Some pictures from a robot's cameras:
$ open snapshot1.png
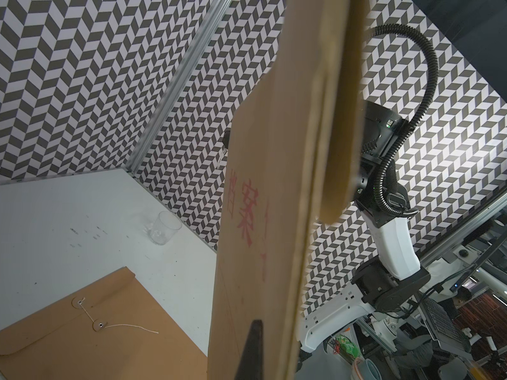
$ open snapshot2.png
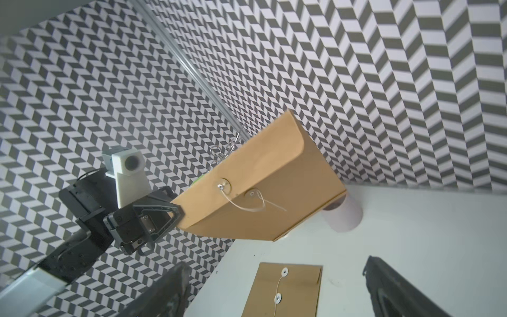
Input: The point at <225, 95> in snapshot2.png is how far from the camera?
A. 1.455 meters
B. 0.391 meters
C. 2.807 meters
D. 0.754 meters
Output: D
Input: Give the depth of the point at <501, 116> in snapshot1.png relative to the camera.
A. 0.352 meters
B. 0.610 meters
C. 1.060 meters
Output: B
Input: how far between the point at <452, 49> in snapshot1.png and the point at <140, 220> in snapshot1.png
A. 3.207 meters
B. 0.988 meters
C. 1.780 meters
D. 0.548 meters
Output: B
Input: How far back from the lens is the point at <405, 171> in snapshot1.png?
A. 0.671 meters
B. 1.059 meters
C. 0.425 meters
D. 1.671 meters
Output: A
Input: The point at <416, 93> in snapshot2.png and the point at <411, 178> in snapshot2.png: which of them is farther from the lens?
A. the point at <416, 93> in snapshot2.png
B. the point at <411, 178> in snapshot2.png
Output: B
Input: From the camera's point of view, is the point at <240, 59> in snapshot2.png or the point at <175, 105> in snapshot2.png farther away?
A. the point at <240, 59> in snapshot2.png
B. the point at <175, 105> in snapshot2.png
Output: B
